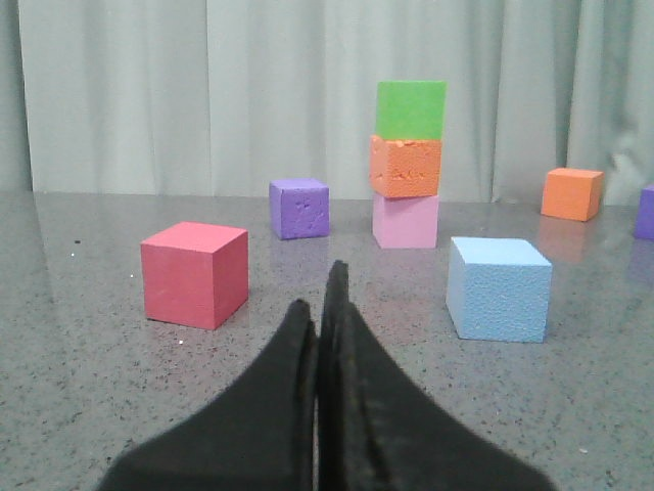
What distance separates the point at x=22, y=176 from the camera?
817mm.
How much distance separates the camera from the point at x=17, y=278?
463mm.
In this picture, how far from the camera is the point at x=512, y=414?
282mm.
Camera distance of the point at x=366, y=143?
779mm.
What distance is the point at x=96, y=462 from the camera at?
243mm.
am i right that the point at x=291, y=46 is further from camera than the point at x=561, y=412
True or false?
True.
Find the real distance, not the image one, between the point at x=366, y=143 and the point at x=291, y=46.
182mm.
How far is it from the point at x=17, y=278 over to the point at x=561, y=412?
456mm.
